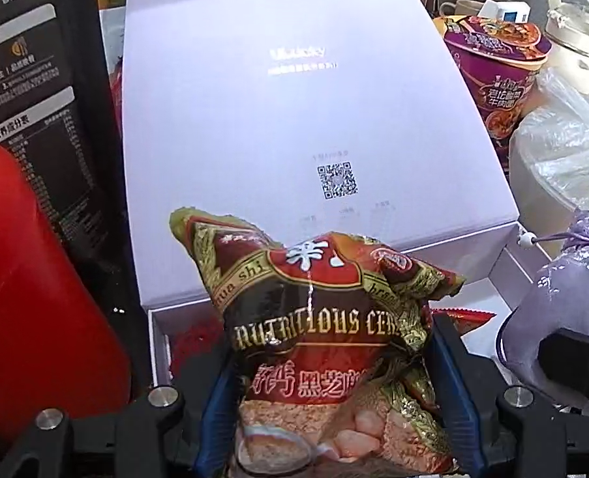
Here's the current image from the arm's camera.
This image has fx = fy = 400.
Operator: What is the distance between the camera and the crinkly red-and-gold cereal packet near (332, 355) in mm?
Robot: Approximately 79 mm
Operator: What's the distance from my viewpoint to pixel (346, 148) in mm?
Robot: Approximately 216 mm
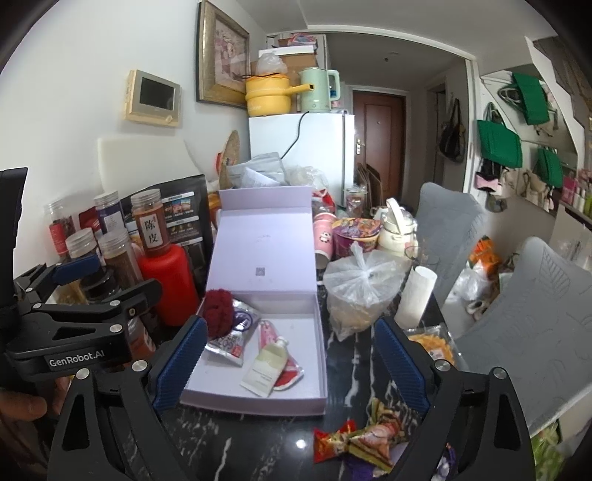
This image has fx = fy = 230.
Operator: What is the distance between the camera and the pink sachet near (265, 331) in mm?
Robot: Approximately 404 mm
Operator: What's the distance from my viewpoint to pixel (314, 191) in mm?
Robot: Approximately 820 mm
